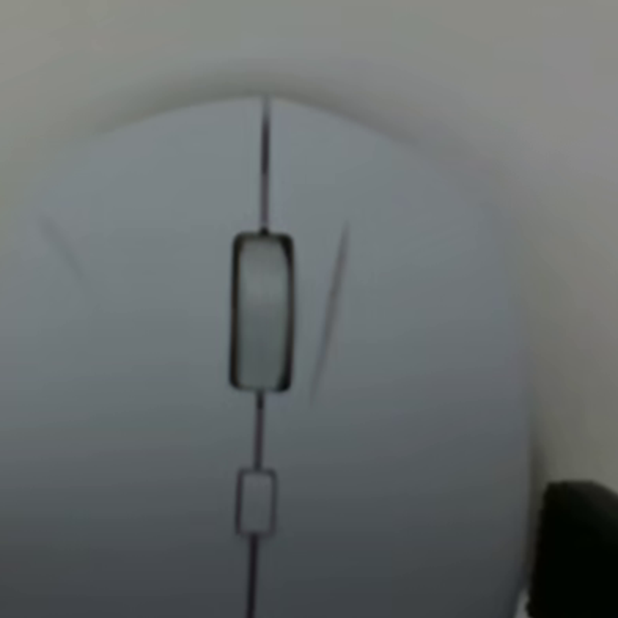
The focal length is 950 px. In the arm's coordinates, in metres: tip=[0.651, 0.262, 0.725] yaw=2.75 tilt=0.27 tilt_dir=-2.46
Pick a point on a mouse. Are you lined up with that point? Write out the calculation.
Mouse: pixel (253, 379)
Where the gripper would land: (225, 521)
Offset right in the picture ~ -0.001 m
Offset up in the picture ~ 0.026 m
Picture right, in the arm's axes = (cos(yaw), sin(yaw)) = (cos(2.75), sin(2.75)) = (-0.924, 0.382)
Picture up, in the arm's axes = (-sin(yaw), cos(yaw)) = (-0.382, -0.924)
Move = offset right * picture right + offset up * picture up = -0.001 * (-0.924, 0.382) + 0.026 * (-0.382, -0.924) = (-0.009, -0.024) m
Target = tip + move = (0.651, 0.262) + (-0.009, -0.024) = (0.642, 0.238) m
Length of the move = sqrt((-0.009)**2 + (-0.024)**2) = 0.026 m
Lined up (within 0.02 m)? 0.026 >= 0.02, so no
